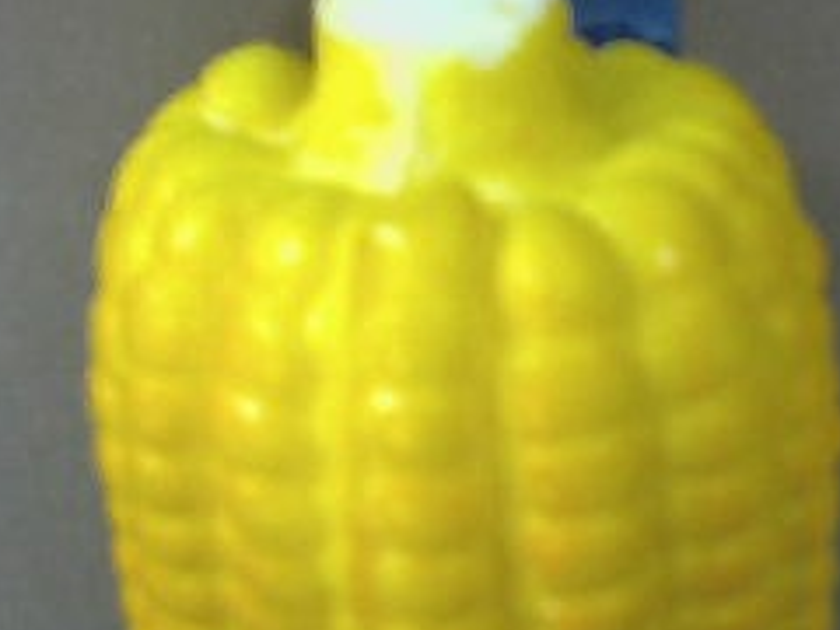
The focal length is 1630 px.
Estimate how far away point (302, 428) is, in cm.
9.6
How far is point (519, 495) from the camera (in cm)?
9.6
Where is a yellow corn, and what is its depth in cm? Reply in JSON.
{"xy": [470, 428], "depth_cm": 9.4}
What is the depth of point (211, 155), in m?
0.102
